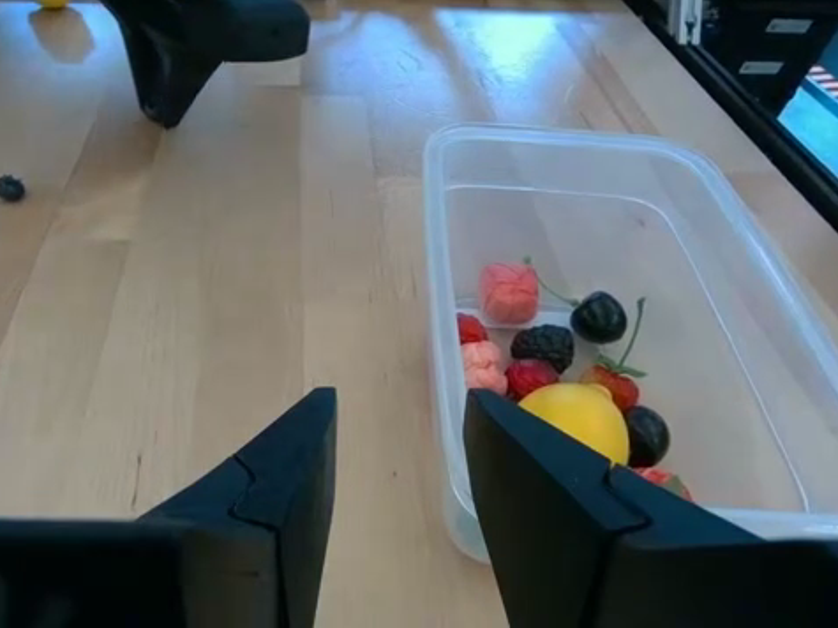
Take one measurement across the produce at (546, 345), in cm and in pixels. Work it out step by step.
True size ≈ 2.8 cm
Endpoints: (516, 335), (573, 354)
Apparent size = √((573 - 516)² + (354 - 335)²) = 60 px
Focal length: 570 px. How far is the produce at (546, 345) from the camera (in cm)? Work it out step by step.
Depth = focal length × true size / apparent size = 570 × 2.8 / 60 = 26.6 cm
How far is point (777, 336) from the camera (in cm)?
23.5
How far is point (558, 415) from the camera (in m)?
0.23
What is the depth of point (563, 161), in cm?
25.8
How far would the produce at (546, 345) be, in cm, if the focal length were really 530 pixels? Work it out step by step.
Depth = focal length × true size / apparent size = 530 × 2.8 / 60 = 24.7 cm
